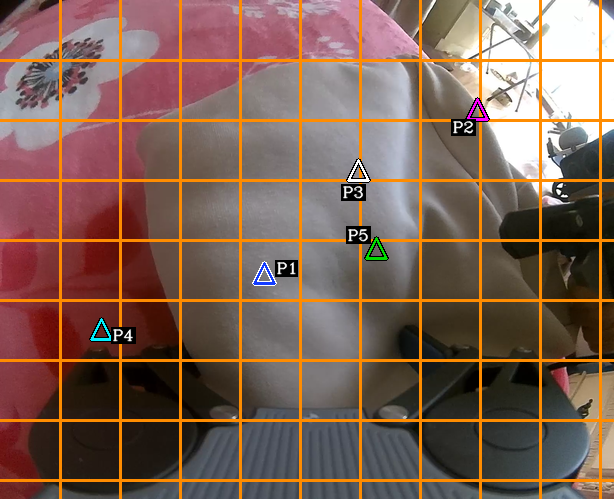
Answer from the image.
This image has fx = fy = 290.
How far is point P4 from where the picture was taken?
13.0 cm
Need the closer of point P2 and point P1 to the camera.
point P1
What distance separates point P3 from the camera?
12.3 cm
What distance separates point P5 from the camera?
12.4 cm
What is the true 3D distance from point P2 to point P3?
12.3 cm
